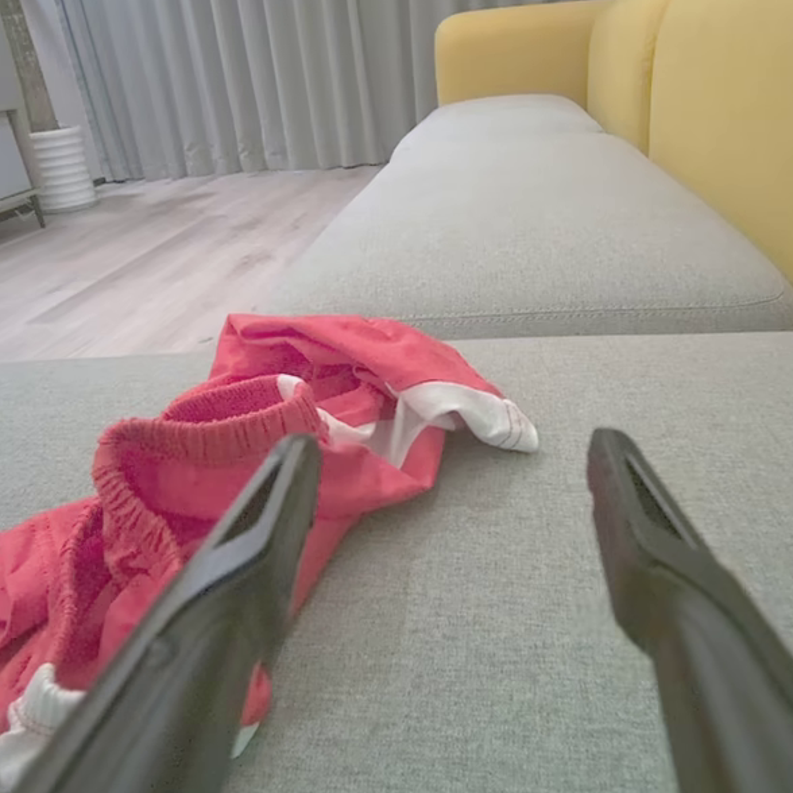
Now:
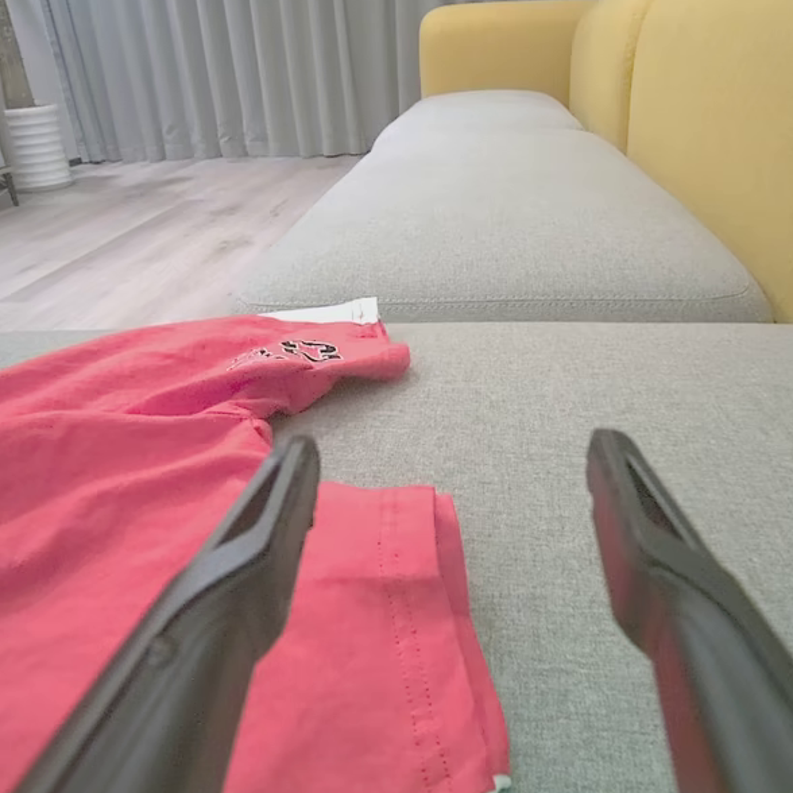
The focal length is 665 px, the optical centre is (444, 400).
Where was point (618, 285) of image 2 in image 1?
[648, 294]
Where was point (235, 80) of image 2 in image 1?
[253, 95]
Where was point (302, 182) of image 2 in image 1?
[323, 194]
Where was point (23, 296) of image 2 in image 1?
[51, 316]
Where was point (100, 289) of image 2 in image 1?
[125, 307]
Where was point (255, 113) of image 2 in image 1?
[274, 128]
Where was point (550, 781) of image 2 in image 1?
out of view
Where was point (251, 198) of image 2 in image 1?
[272, 212]
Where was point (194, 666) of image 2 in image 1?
on the gripper
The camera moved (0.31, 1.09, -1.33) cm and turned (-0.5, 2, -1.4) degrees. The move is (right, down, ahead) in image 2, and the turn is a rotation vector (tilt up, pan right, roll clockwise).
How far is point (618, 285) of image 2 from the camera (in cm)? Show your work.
In image 1: (648, 294)
Lens distortion: small
With the camera's turn undone = (648, 294) rotated by (0.5, -2, 1.4) degrees = (626, 294)
Parallax in y = 294 - 285 = 9 px, too small to triangulate
Depth ≈ 63.6 cm
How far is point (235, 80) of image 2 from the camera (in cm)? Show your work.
In image 1: (253, 95)
Lens distortion: small
With the camera's turn undone = (253, 95) rotated by (0.5, -2, 1.4) degrees = (234, 80)
Parallax in x = 234 - 235 = -1 px, too small to triangulate
Depth ≈ 358.4 cm
